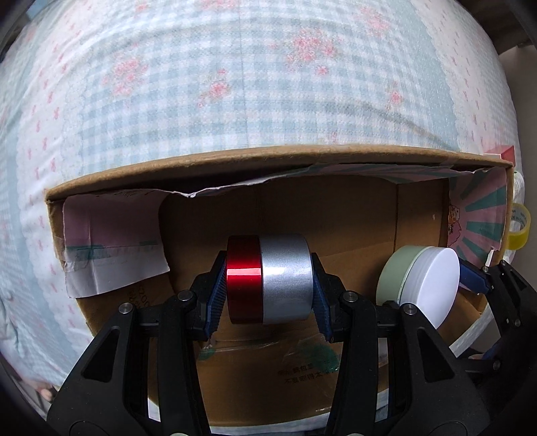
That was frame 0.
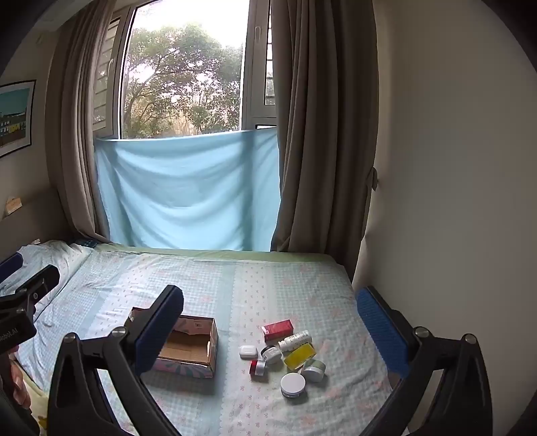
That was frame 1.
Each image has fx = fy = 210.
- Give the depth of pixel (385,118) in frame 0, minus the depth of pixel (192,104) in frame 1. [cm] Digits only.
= -83.6
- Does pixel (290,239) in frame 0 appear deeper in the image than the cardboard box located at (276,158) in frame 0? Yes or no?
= yes
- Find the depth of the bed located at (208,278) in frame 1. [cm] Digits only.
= 90.0
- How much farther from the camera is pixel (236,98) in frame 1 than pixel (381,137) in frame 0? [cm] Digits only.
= 83.7
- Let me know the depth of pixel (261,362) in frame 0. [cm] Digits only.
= 14.0
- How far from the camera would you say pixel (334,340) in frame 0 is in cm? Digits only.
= 6.2
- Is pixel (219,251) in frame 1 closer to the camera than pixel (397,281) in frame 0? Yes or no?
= no
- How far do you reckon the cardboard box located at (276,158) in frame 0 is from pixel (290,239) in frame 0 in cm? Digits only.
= 6.0
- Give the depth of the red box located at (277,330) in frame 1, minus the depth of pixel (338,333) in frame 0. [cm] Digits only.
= 56.6
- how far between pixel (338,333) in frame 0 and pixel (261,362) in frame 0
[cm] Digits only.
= 12.2
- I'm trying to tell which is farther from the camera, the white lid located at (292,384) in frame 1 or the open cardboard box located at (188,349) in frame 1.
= open cardboard box
